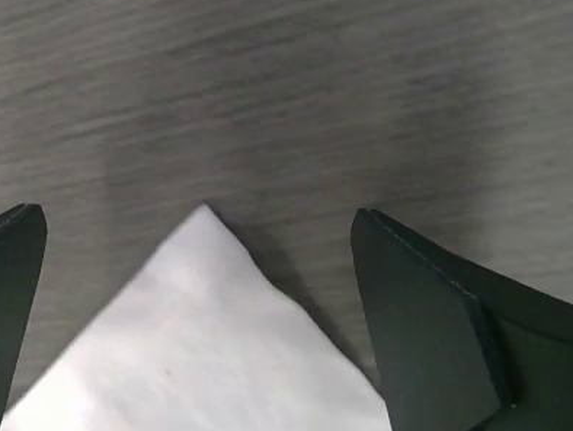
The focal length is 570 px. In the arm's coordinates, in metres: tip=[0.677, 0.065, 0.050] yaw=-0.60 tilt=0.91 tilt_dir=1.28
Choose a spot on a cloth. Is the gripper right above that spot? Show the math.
Cloth: at (204, 392)
Going straight down, the gripper lands at: (223, 210)
Gap right in the picture ≈ -0.007 m
Gap up in the picture ≈ -0.058 m
Picture right, in the arm's axes = (cos(yaw), sin(yaw)) = (cos(-0.60), sin(-0.60)) = (0.825, -0.565)
Picture up, in the arm's axes = (-sin(yaw), cos(yaw)) = (0.565, 0.825)
Move = gap right · picture right + gap up · picture up = -0.007 · (0.825, -0.565) + (-0.058) · (0.565, 0.825) = (-0.039, -0.044) m
New position = tip + move = (0.677, 0.065) + (-0.039, -0.044) = (0.638, 0.021) m
Length of the move = √((-0.039)² + (-0.044)²) = 0.059 m
Lined up (within 0.02 m)? 0.059 ≥ 0.02, so no
